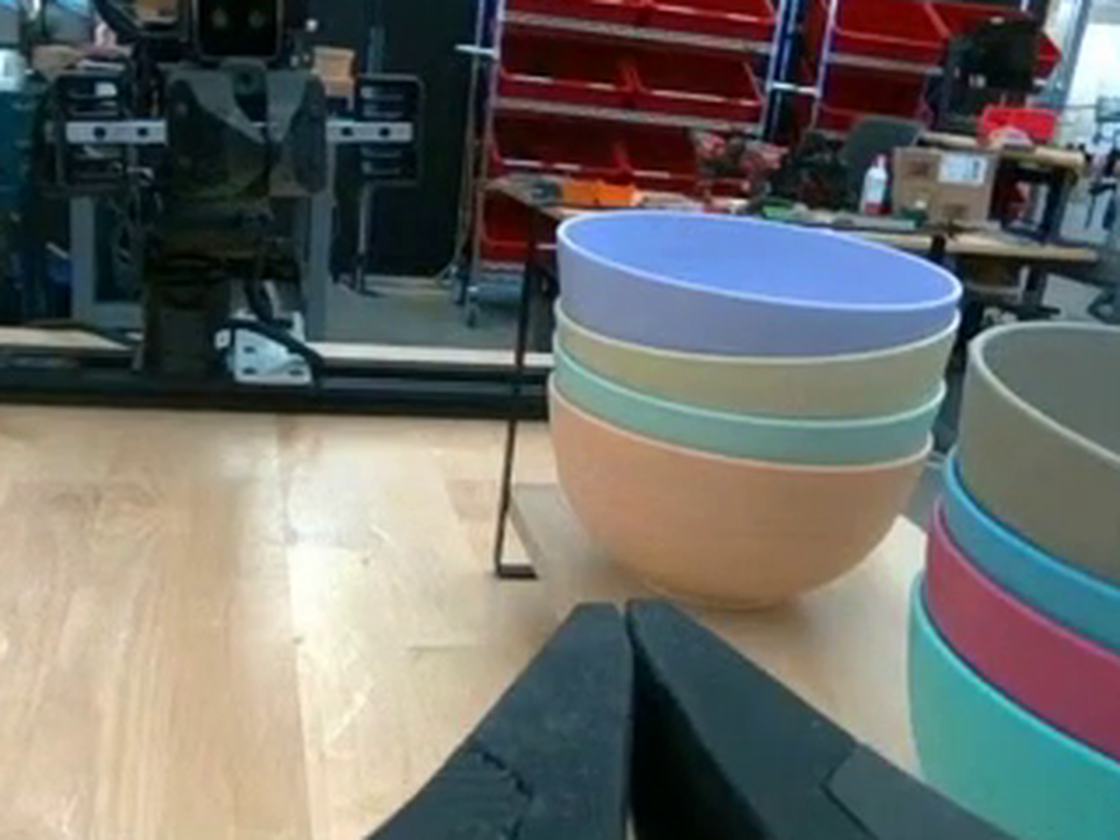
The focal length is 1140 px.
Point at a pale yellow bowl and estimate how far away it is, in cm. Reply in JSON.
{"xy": [855, 386], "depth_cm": 36.8}
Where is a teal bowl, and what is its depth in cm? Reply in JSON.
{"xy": [799, 442], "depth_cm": 37.0}
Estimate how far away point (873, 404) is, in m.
0.37
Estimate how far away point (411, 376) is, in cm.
81.6
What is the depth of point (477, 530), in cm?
60.7
